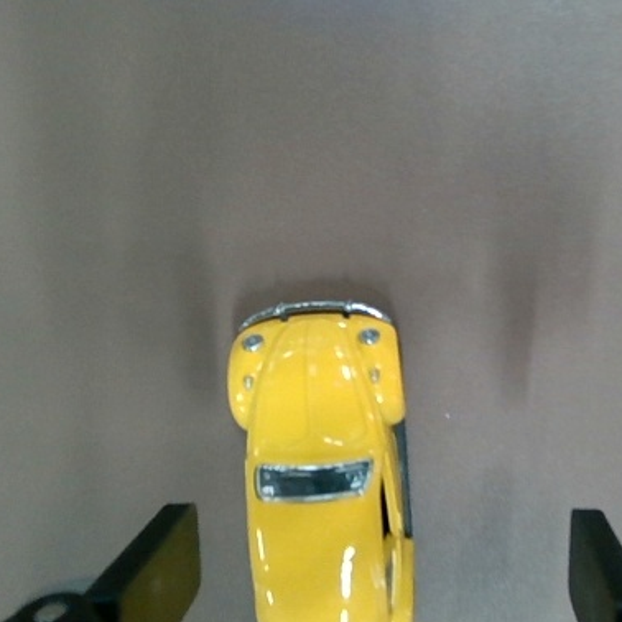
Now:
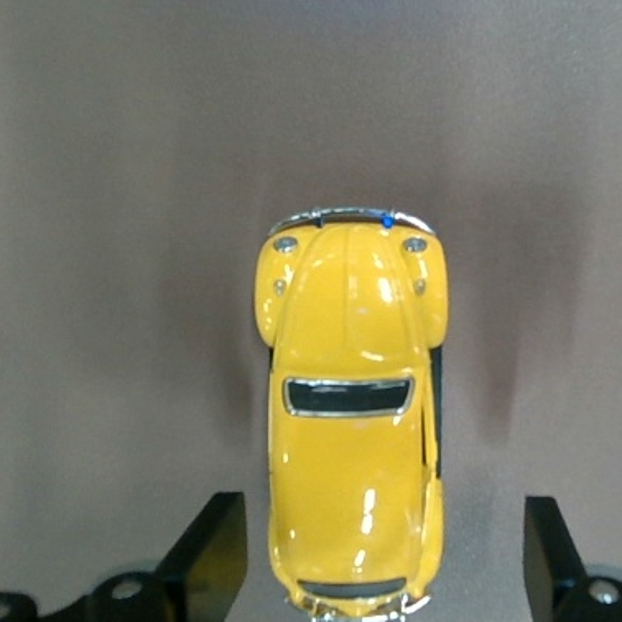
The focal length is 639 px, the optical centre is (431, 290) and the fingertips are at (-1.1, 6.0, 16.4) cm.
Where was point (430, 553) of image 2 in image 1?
[402, 610]
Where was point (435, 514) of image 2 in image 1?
[404, 573]
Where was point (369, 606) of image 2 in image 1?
out of view
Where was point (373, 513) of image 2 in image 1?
[342, 583]
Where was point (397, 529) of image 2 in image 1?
[365, 595]
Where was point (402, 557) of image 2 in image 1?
[371, 620]
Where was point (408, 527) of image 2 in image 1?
[376, 592]
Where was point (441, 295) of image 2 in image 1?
[396, 377]
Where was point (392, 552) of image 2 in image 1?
[361, 617]
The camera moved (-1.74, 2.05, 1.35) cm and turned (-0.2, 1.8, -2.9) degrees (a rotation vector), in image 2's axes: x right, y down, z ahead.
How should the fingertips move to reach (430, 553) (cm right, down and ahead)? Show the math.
Same point in image 1: (402, 610)
Lens distortion: small
With the camera's turn undone = (402, 610) rotated by (0.2, -1.8, 2.9) degrees = (366, 606)
Shift in x = 366 − 430 = -64 px
Pixels from centre = 366 − 431 = -65 px
Depth = (focal length × move right − pixels from centre × move ahead) / shift = (639 × (-1.74) − (-65) × 1.35) / (-64) = (-1111.86 − (-87.75)) / (-64) = -1024.11 / (-64) = 16.0 cm
Right of the camera = (x − centre x) × depth / focal length = (430 − 431) × 16.0 / 639 = 0.0 cm
Down from the camera = (y − centre y) × depth / focal length = (553 − 290) × 16.0 / 639 = 6.6 cm
From the fingertips = (right, down, depth) − fingertips = (0.0, 6.6, 16.0) − (-1.1, 6.0, 16.4) = (1.1, 0.6, -0.4) cm
Would closing now pinch that exact spot? yes
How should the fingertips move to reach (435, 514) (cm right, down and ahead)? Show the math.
Same point in image 1: (404, 573)
Lens distortion: small
With the camera's turn undone = (404, 573) rotated by (0.2, -1.8, 2.9) degrees = (370, 569)
Shift in x = 370 − 435 = -65 px
Pixels from centre = 370 − 431 = -61 px
Depth = (focal length × move right − pixels from centre × move ahead) / shift = (639 × (-1.74) − (-61) × 1.35) / (-65) = (-1111.86 − (-82.35)) / (-65) = -1029.51 / (-65) = 15.8 cm
Right of the camera = (x − centre x) × depth / focal length = (435 − 431) × 15.8 / 639 = 0.1 cm
Down from the camera = (y − centre y) × depth / focal length = (514 − 290) × 15.8 / 639 = 5.5 cm
From the fingertips = (right, down, depth) − fingertips = (0.1, 5.5, 15.8) − (-1.1, 6.0, 16.4) = (1.2, -0.5, -0.6) cm
Would closing now pinch that exact spot? yes
